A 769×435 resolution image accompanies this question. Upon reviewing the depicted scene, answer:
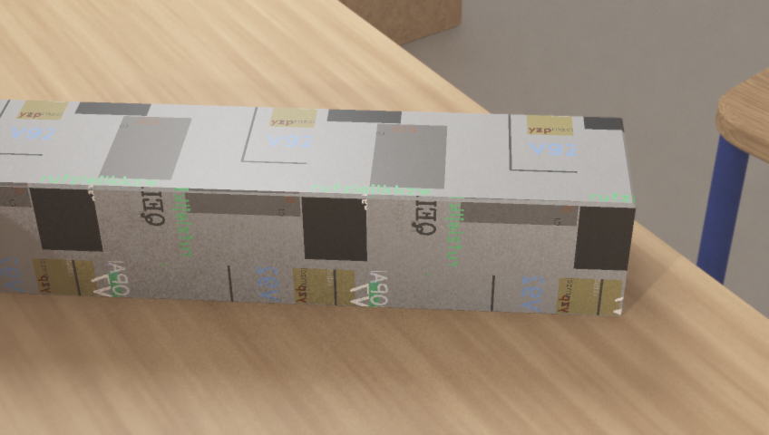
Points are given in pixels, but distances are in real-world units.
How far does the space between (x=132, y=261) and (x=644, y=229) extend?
5.56 inches

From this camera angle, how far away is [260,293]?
1.088 feet

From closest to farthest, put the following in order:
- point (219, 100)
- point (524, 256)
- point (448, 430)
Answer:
point (448, 430) < point (524, 256) < point (219, 100)

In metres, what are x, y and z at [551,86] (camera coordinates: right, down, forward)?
(0.263, -0.206, 2.005)

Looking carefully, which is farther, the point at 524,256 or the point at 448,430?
the point at 524,256

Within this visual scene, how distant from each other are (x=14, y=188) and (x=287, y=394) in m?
0.085

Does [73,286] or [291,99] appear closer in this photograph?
[73,286]

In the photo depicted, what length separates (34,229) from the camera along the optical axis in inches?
12.75

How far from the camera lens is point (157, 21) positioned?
0.458m

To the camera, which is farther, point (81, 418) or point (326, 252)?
point (326, 252)

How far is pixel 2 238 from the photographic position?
32.6 cm

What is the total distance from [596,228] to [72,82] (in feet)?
0.650

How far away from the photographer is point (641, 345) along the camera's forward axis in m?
0.321

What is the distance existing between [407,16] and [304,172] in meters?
1.793

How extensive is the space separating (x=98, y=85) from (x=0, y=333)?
0.122 m

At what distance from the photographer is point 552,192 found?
1.021 feet

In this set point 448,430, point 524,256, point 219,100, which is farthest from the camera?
point 219,100

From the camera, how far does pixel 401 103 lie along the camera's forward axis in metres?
0.413

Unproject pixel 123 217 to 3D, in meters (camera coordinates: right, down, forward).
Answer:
(-0.065, 0.000, 0.319)

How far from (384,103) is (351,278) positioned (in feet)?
0.332

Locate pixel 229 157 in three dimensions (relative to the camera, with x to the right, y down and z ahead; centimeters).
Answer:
(-3.9, -1.5, 32.4)

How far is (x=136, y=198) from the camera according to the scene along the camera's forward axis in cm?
31.6

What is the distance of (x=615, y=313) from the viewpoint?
328 millimetres
